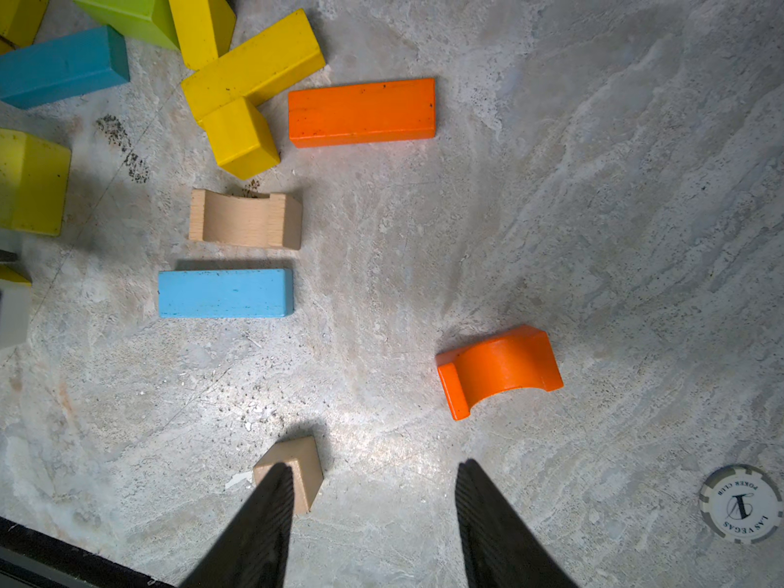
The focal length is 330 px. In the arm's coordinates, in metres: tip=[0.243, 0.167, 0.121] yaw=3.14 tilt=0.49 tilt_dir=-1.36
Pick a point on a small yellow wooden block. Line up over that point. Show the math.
Small yellow wooden block: at (236, 125)
Going straight down, the gripper lands at: (385, 379)
Error right in the picture ≈ -0.085 m
Error up in the picture ≈ 0.143 m
Picture right, in the arm's axes = (cos(yaw), sin(yaw)) = (cos(3.14), sin(3.14)) = (-1.000, 0.002)
Picture up, in the arm's axes = (-sin(yaw), cos(yaw)) = (-0.002, -1.000)
Move = error right * picture right + error up * picture up = -0.085 * (-1.000, 0.002) + 0.143 * (-0.002, -1.000) = (0.085, -0.143) m
Goal = tip + move = (0.243, 0.167) + (0.085, -0.143) = (0.328, 0.024) m
Distance to move = sqrt(0.085^2 + (-0.143)^2) = 0.166 m
Lined up before the move (within 0.02 m)? 0.166 >= 0.02, so no
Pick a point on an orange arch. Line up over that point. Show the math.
Orange arch: at (507, 362)
Going straight down, the gripper lands at: (385, 379)
Error right in the picture ≈ 0.072 m
Error up in the picture ≈ 0.014 m
Picture right, in the arm's axes = (cos(yaw), sin(yaw)) = (cos(3.14), sin(3.14)) = (-1.000, 0.002)
Picture up, in the arm's axes = (-sin(yaw), cos(yaw)) = (-0.002, -1.000)
Move = error right * picture right + error up * picture up = 0.072 * (-1.000, 0.002) + 0.014 * (-0.002, -1.000) = (-0.072, -0.014) m
Goal = tip + move = (0.243, 0.167) + (-0.072, -0.014) = (0.171, 0.153) m
Distance to move = sqrt((-0.072)^2 + (-0.014)^2) = 0.073 m
Lined up before the move (within 0.02 m)? 0.073 >= 0.02, so no
